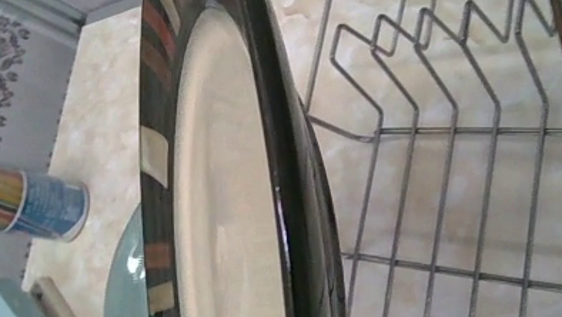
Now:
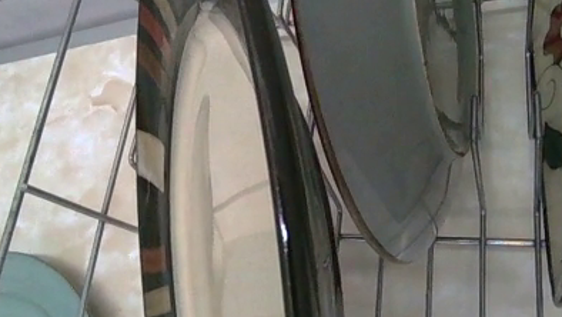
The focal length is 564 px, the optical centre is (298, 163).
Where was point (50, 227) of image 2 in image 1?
hidden
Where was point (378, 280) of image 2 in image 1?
out of view
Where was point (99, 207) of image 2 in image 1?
hidden
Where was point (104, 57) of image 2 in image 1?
out of view
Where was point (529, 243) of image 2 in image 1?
out of view
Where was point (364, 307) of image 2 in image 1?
out of view
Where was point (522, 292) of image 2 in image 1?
out of view
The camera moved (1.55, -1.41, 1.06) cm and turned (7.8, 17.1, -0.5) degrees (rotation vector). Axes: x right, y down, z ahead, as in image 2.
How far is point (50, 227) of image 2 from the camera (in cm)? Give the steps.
Match in image 1: hidden, so can't triangulate
Estimated depth ≈ 42.4 cm
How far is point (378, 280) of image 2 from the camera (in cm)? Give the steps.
Match in image 1: out of view, so can't triangulate
Estimated depth ≈ 31.5 cm
